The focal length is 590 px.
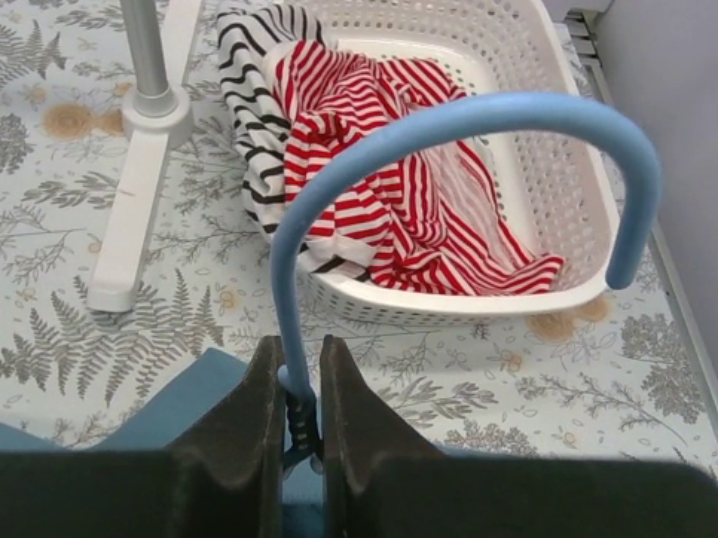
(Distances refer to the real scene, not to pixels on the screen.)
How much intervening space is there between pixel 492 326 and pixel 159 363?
9.87 inches

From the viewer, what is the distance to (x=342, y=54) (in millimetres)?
478

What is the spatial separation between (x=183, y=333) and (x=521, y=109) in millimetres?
365

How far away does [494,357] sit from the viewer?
449mm

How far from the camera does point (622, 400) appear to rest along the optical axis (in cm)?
45.3

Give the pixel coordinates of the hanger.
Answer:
(461,119)

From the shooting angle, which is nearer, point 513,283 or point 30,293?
point 30,293

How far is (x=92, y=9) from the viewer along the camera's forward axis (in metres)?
0.542

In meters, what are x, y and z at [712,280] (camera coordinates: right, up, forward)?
(0.308, -0.010, 0.531)

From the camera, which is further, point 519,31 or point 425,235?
point 519,31

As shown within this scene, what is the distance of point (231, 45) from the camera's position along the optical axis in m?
0.392

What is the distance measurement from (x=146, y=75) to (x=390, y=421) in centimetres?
41.4

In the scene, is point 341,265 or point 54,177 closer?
point 341,265

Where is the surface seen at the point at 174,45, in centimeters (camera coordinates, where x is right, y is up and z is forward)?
(-16.6, 20.1, 51.4)

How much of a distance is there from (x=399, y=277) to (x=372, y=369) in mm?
72

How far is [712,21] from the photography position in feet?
1.788

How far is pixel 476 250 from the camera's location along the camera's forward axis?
467mm

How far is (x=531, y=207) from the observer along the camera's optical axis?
50.6 centimetres
